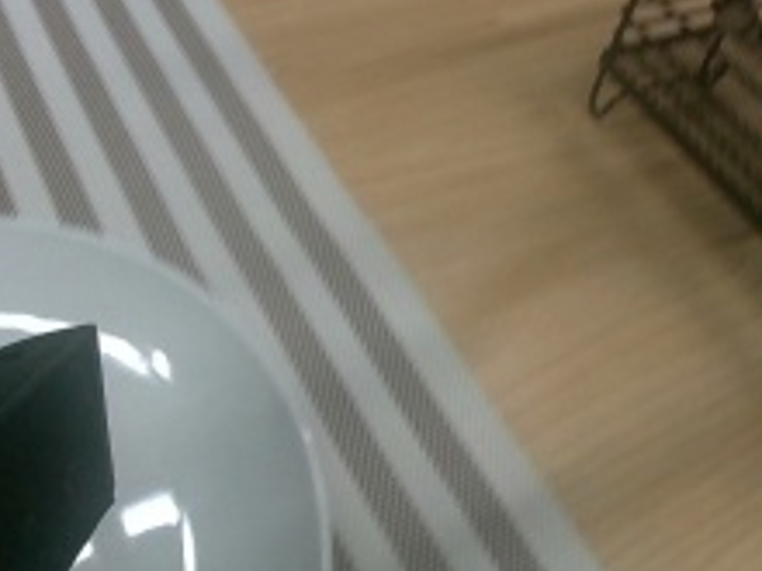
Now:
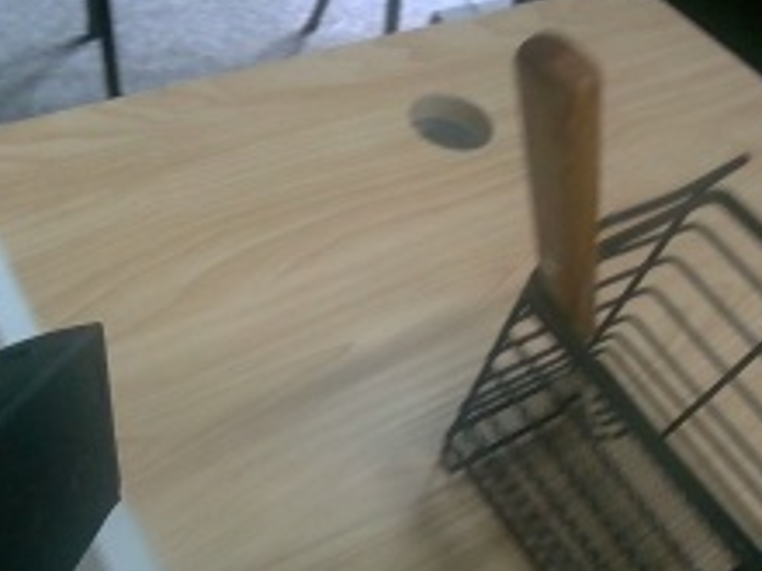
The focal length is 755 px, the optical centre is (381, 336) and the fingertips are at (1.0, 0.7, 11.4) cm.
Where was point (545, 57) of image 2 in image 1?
out of view
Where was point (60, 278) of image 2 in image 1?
out of view
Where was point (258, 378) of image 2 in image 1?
[411, 35]
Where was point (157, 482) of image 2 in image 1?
[320, 99]
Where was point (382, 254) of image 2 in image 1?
out of view
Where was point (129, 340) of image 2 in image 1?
out of view
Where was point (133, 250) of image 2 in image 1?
out of view
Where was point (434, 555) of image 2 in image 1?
[585, 178]
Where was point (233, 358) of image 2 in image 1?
[388, 18]
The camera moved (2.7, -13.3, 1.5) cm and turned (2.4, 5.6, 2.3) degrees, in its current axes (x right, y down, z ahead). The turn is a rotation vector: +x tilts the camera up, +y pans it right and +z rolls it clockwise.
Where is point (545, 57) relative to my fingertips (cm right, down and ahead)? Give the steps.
In image 1: out of view, so can't triangulate
Estimated depth: about 13.2 cm
Right of the camera = (x - centre x) * depth / focal length = (545 - 381) * 13.2 / 755 = 2.9 cm
Down from the camera = (y - centre y) * depth / focal length = (57 - 336) * 13.2 / 755 = -4.9 cm
From the fingertips = (right, down, depth) - fingertips = (2.9, -4.9, 13.2) - (1.0, 0.7, 11.4) = (1.9, -5.6, 1.8) cm
If I closed now, would that point be between the fingertips? no
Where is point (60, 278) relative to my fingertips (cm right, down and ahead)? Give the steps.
In image 1: out of view, so can't triangulate
Estimated depth: about 32.5 cm
Right of the camera = (x - centre x) * depth / focal length = (60 - 381) * 32.5 / 755 = -13.8 cm
Down from the camera = (y - centre y) * depth / focal length = (278 - 336) * 32.5 / 755 = -2.5 cm
From the fingertips = (right, down, depth) - fingertips = (-13.8, -2.5, 32.5) - (1.0, 0.7, 11.4) = (-14.8, -3.2, 21.1) cm
If I closed now, would that point be between the fingertips? no
